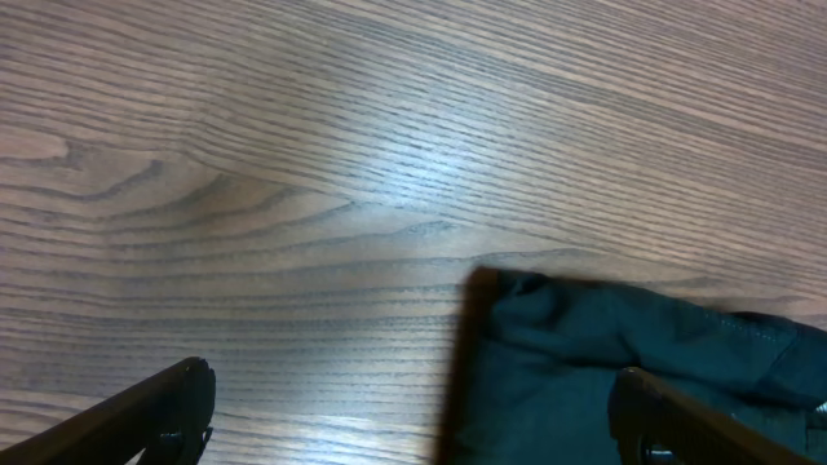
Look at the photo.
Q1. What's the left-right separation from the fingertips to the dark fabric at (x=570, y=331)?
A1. Approximately 8.5 centimetres right.

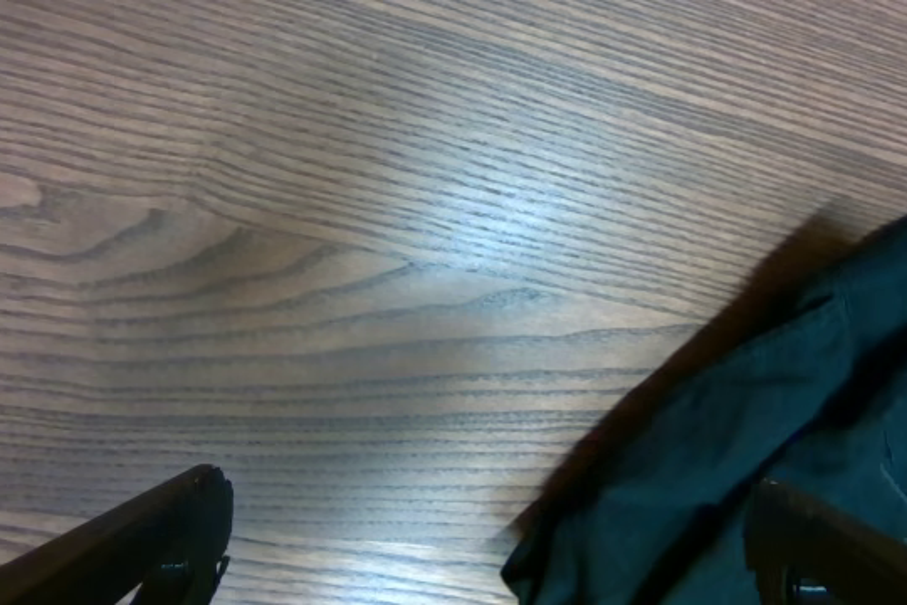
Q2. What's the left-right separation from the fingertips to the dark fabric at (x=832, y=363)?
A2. Approximately 14.9 centimetres right.

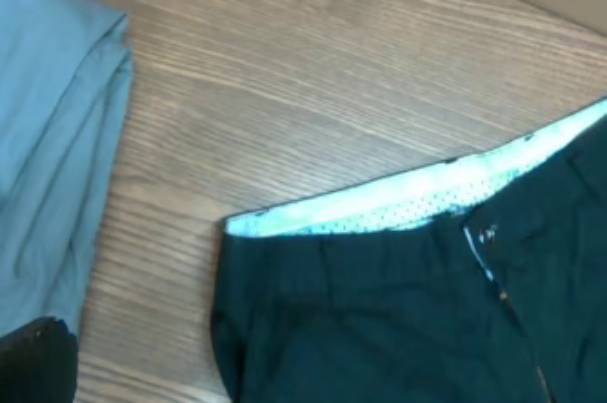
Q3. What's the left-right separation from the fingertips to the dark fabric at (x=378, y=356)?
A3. Approximately 1.4 centimetres right.

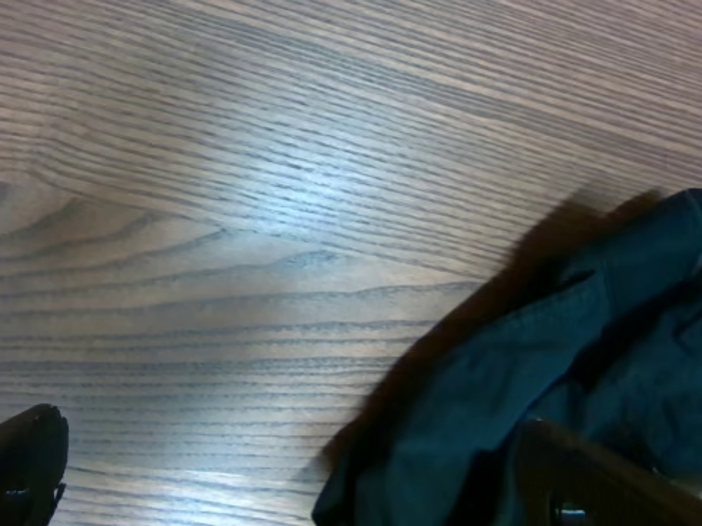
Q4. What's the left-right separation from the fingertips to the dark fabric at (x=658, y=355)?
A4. Approximately 17.2 centimetres right.

